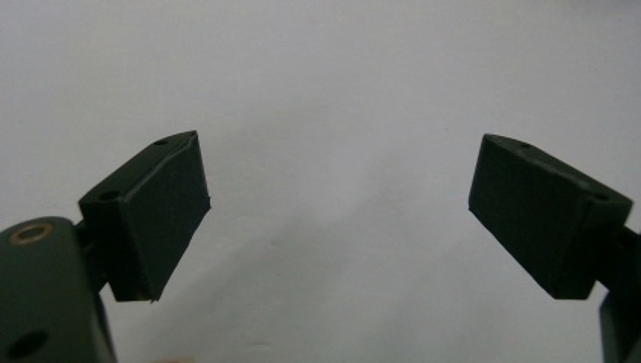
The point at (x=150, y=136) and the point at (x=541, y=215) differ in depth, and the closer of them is the point at (x=541, y=215).
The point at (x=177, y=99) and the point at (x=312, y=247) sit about 10 cm from each other.
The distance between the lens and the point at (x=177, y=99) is 16 cm.
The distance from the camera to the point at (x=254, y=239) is 13 cm.
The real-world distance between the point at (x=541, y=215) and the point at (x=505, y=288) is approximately 7 cm.
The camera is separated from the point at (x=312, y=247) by 13 cm.
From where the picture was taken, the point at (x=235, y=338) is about 11 cm away.
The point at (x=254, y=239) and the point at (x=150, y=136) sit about 7 cm from each other.
